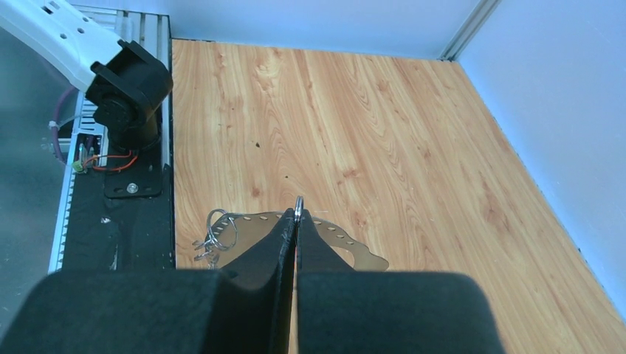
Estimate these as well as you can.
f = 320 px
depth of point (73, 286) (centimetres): 3.2
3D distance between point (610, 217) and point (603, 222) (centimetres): 1.4
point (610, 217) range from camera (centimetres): 57.1
